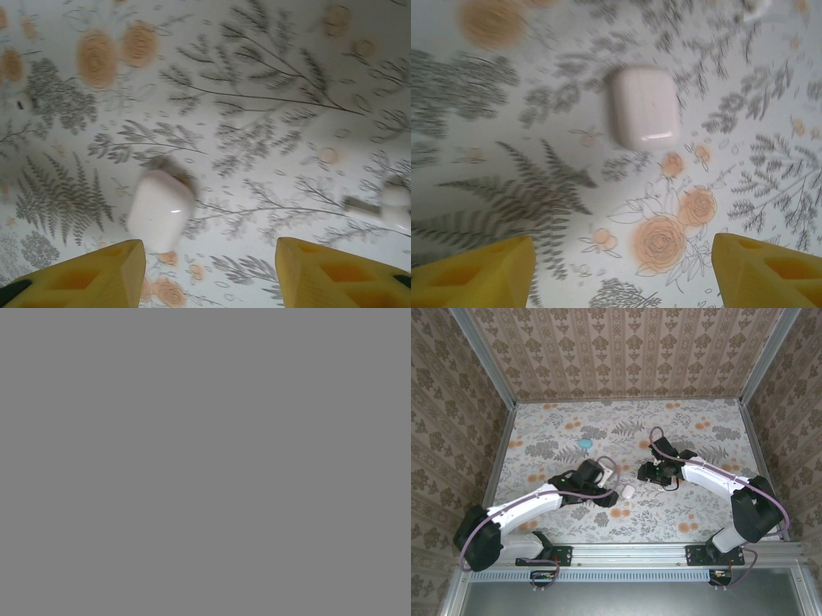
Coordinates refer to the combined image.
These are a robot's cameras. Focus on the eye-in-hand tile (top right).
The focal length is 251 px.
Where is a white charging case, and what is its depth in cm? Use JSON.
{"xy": [645, 108], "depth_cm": 17.0}
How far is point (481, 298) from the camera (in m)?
0.061
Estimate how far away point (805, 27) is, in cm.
23.0
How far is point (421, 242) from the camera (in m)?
0.149
